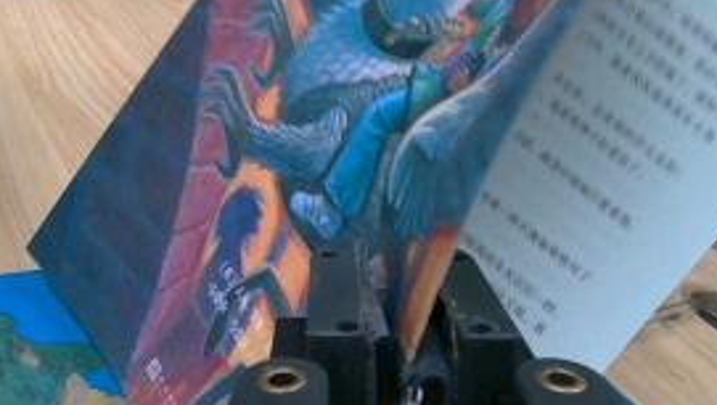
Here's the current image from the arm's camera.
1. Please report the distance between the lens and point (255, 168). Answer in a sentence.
The camera is separated from point (255, 168) by 6.0 inches.
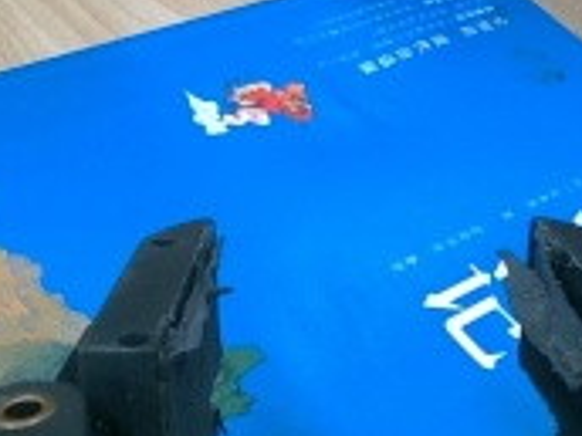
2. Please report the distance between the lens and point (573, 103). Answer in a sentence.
The camera is separated from point (573, 103) by 8.1 inches.
